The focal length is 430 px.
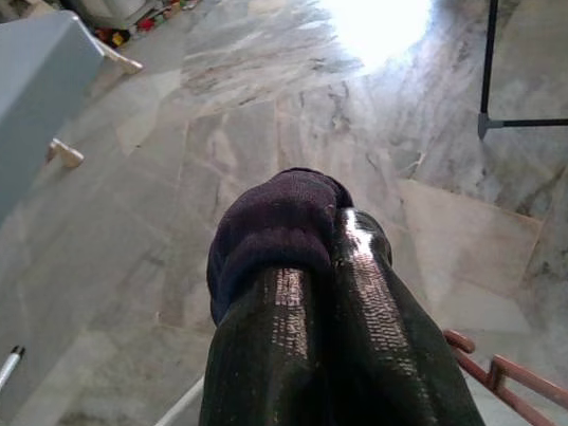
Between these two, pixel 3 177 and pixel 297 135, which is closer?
pixel 3 177

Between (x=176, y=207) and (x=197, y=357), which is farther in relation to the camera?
(x=176, y=207)

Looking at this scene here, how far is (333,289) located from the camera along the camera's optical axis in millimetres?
69

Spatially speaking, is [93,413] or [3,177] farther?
[93,413]

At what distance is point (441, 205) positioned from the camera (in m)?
1.05

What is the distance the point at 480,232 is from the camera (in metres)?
0.98

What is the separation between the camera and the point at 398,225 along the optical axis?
1.04m

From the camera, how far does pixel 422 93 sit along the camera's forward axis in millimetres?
1280

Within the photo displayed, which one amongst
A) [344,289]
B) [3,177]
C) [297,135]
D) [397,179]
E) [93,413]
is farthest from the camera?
[297,135]

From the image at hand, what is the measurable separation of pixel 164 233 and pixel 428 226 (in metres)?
0.71

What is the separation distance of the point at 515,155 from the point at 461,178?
5.93 inches

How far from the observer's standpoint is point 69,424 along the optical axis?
3.104 ft

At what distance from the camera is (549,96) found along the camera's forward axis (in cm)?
115.5

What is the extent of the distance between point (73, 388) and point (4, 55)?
0.86 meters

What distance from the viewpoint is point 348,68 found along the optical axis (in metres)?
1.43

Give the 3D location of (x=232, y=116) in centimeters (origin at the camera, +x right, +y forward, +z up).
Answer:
(-17.5, 141.3, 32.2)

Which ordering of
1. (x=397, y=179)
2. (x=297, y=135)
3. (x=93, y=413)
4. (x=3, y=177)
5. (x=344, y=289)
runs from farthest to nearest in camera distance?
(x=297, y=135) → (x=397, y=179) → (x=93, y=413) → (x=3, y=177) → (x=344, y=289)

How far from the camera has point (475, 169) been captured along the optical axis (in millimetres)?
1082

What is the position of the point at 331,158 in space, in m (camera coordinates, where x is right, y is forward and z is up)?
(0.135, 1.212, 0.158)

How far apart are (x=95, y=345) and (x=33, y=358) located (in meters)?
0.17

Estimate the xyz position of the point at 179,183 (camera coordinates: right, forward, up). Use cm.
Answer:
(-32.0, 128.7, 9.0)

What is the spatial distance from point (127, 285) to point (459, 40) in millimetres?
1279

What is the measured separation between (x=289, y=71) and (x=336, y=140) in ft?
1.30
